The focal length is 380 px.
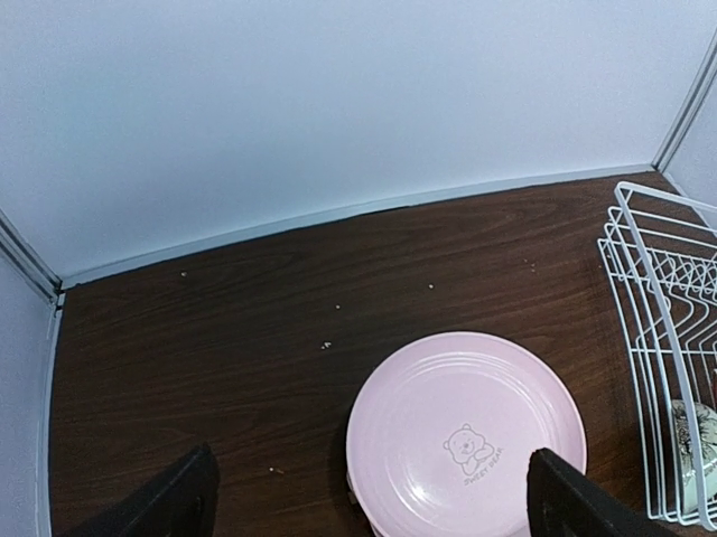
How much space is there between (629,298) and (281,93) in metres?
0.507

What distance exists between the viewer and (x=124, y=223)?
42.6 centimetres

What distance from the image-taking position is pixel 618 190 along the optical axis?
38.1cm

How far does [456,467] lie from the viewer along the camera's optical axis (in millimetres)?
269

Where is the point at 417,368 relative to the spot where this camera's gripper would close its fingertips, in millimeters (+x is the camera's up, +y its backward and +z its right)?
(-21, -214, 40)

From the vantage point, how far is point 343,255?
463 mm

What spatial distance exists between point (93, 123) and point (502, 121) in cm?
51.9

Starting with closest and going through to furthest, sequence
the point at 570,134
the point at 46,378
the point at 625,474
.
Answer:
1. the point at 625,474
2. the point at 46,378
3. the point at 570,134

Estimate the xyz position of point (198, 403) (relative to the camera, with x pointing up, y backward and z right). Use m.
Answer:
(-0.127, -0.349, -0.175)

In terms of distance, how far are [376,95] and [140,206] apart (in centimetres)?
32.5

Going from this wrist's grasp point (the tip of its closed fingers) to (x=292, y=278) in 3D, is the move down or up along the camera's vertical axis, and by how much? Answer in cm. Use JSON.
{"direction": "up", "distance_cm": 5.5}

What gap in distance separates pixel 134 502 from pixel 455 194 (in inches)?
21.02

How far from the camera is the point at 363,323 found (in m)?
0.407

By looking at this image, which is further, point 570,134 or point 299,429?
point 570,134

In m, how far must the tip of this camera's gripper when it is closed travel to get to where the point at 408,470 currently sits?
0.197

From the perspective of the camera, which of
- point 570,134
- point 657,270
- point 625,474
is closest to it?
point 625,474

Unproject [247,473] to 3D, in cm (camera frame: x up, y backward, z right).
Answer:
(-18.2, -31.0, -11.4)

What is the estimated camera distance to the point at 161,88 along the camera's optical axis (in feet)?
1.042

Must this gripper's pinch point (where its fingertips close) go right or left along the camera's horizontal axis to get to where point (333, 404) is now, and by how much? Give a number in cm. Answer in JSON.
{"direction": "left", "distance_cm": 3.5}

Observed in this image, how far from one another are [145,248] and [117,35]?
296 millimetres

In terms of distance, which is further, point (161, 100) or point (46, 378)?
point (46, 378)

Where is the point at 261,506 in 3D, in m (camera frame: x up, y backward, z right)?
(-0.207, -0.293, -0.097)

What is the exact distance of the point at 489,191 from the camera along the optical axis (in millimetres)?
539

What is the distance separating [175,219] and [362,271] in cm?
25.8

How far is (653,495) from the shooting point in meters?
0.278

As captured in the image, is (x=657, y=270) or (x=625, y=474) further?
(x=657, y=270)

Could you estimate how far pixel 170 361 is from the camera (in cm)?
37.4
